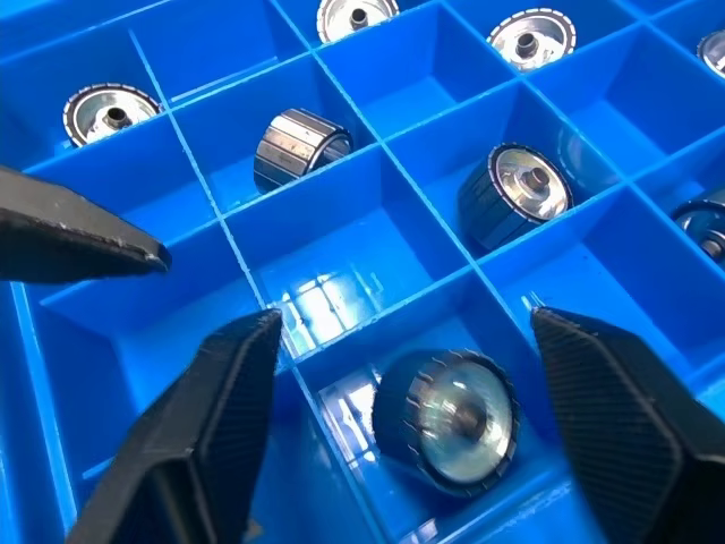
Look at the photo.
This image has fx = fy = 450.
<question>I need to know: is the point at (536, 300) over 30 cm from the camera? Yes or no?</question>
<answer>no</answer>
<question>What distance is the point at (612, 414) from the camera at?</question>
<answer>The picture puts the point at (612, 414) at a depth of 7.1 cm.</answer>
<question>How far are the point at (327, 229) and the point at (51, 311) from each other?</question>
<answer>The vector from the point at (327, 229) to the point at (51, 311) has a length of 8.9 cm.</answer>
